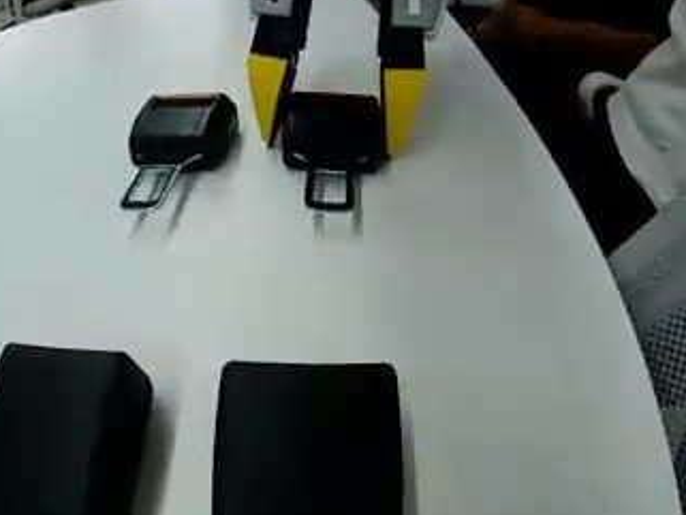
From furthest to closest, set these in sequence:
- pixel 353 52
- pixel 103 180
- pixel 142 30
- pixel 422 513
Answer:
pixel 142 30
pixel 353 52
pixel 103 180
pixel 422 513

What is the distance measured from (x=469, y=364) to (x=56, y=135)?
0.28m

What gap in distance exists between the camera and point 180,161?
0.695 ft

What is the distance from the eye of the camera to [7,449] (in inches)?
3.64

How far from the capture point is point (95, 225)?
190 millimetres

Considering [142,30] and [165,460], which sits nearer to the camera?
[165,460]

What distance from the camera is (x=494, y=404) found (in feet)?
0.48

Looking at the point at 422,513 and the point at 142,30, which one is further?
the point at 142,30

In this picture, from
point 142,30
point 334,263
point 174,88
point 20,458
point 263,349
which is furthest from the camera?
point 142,30

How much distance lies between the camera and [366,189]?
0.22 meters

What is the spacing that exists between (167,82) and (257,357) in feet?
0.77

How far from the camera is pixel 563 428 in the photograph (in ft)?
0.46

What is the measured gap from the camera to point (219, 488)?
9.3cm

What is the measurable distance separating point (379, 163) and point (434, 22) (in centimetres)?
8.2

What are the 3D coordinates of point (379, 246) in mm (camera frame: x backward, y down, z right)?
(-191, -5, 15)

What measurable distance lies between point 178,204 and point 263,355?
9.2cm

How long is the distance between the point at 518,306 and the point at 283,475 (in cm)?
12.2

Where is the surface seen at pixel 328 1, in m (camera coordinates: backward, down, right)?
(-0.443, -0.285, -0.010)

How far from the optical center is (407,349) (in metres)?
0.16

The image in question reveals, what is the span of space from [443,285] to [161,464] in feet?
0.41

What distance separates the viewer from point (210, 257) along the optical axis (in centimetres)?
18.0

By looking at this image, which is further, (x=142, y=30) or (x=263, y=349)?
(x=142, y=30)

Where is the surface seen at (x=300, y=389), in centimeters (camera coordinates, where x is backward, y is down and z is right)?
(-10.9, 3.3, -1.0)
